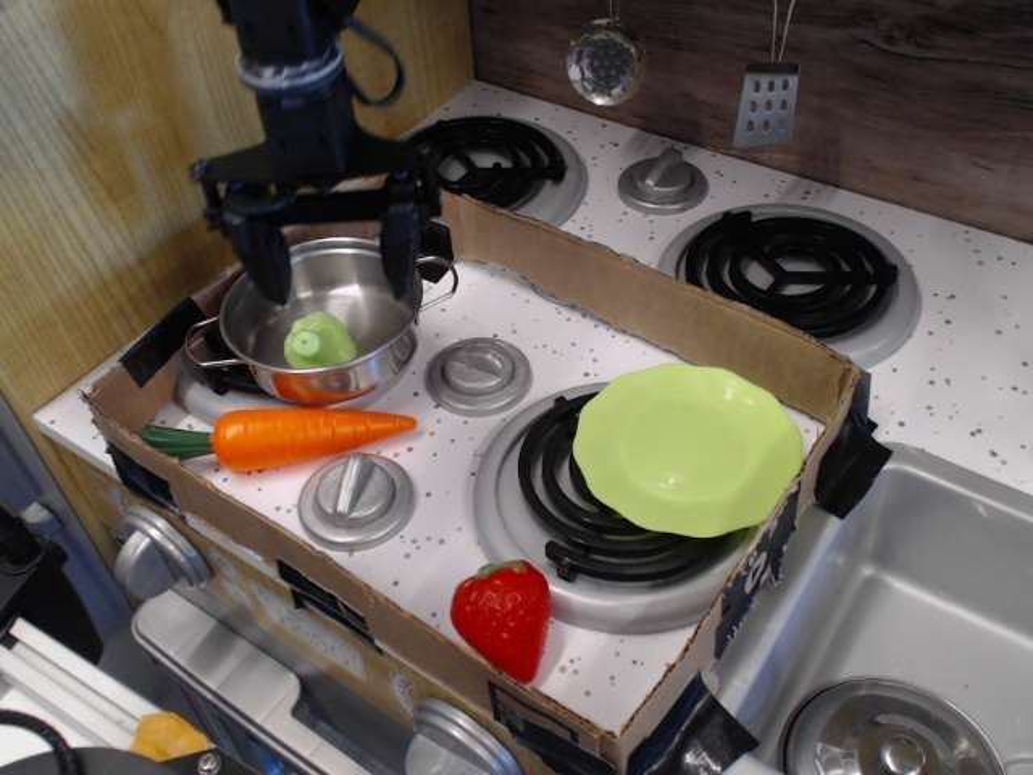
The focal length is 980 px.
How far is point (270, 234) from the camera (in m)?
0.422
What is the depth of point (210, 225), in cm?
41.5
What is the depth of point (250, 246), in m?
0.412
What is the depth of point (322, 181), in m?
0.392
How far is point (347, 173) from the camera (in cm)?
39.2
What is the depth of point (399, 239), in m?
0.412
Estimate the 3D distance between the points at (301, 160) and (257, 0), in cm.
6.4
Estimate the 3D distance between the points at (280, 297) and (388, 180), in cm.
7.5
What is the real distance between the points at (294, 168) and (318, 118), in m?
0.025
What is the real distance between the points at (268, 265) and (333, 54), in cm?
9.7
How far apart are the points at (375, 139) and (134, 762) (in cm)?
25.3
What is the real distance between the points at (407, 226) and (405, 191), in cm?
1.4
